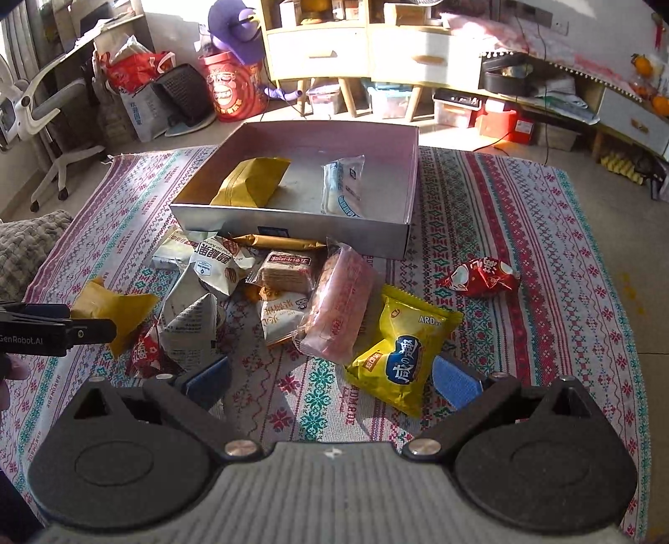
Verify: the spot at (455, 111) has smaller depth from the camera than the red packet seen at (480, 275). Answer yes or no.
no
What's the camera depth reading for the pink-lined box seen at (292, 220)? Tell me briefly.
Somewhere near 0.265 metres.
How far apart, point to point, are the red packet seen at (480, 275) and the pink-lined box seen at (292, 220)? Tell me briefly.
It comes to 0.164 metres.
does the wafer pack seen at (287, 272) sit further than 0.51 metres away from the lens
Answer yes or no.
no
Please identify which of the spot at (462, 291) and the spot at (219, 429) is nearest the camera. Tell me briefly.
The spot at (219, 429) is closer to the camera.
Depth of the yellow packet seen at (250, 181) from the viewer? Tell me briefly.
About 0.299 metres.
